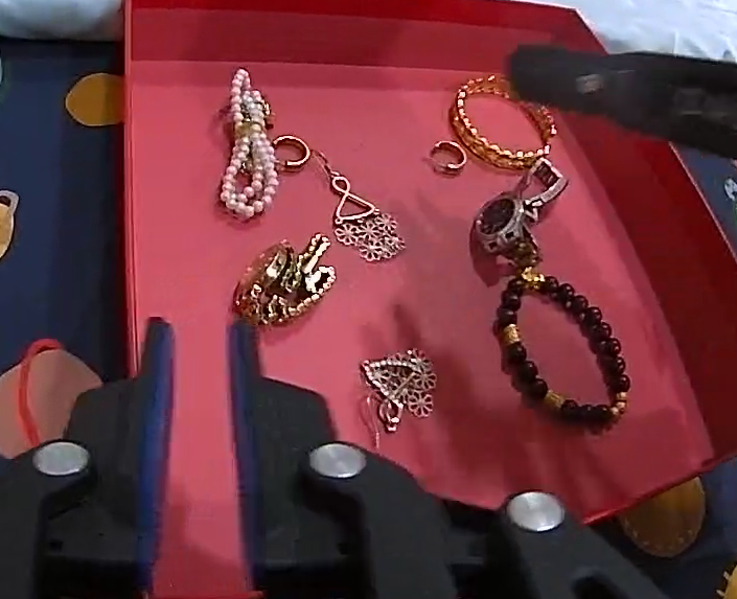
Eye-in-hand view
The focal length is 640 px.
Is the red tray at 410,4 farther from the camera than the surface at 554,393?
Yes
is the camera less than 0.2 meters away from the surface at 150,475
Yes
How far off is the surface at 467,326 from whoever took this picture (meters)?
Roughly 0.250 meters.
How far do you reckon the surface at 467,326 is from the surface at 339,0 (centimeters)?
Somewhere around 15.6 centimeters.
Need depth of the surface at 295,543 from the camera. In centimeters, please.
Looks like 7.5 centimeters.
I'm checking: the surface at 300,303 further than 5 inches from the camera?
Yes
